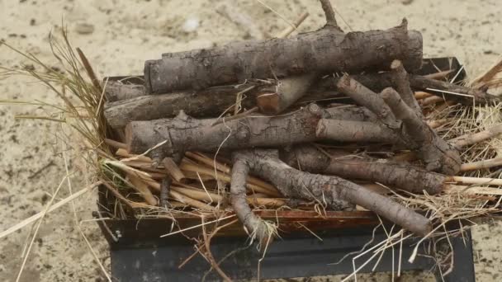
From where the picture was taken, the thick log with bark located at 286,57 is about 107 cm away.
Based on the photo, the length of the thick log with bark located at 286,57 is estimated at 30 cm.
